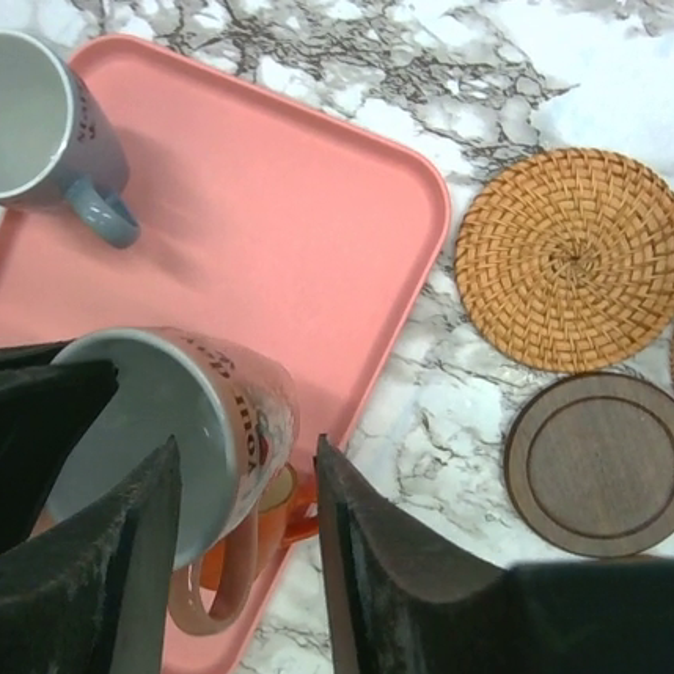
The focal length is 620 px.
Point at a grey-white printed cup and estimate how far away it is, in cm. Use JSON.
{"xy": [14, 132], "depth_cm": 29.9}
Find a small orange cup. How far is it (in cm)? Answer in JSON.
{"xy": [285, 522], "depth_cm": 28.4}
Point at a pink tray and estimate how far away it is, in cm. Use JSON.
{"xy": [294, 227], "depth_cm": 31.8}
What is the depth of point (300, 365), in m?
0.320
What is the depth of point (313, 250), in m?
0.316
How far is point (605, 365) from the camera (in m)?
0.293
